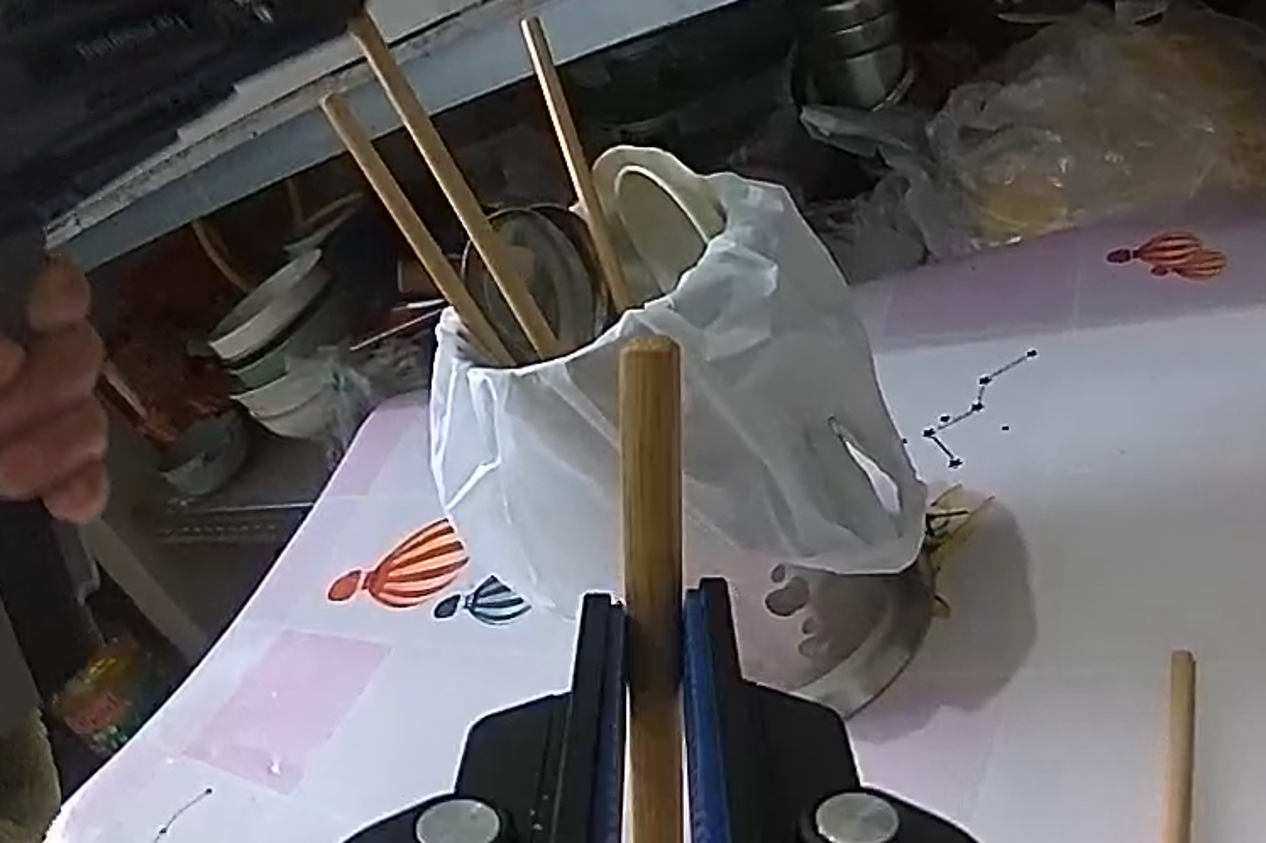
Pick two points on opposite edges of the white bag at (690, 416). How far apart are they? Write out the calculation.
Real size ≈ 13.6 cm
Opposite edges: (445, 508), (870, 349)
Size in pixels = sqrt((870 - 445)^2 + (508 - 349)^2) = 454 px
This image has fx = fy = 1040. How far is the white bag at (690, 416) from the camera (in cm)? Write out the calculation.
Depth = focal length * real size / size in pixels = 1040 * 13.6 / 454 = 31.2 cm
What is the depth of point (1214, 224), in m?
0.460
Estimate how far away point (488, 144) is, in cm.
102.2
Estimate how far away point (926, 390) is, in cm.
46.4
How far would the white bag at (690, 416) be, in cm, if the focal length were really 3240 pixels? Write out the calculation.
Depth = focal length * real size / size in pixels = 3240 * 13.6 / 454 = 97.1 cm
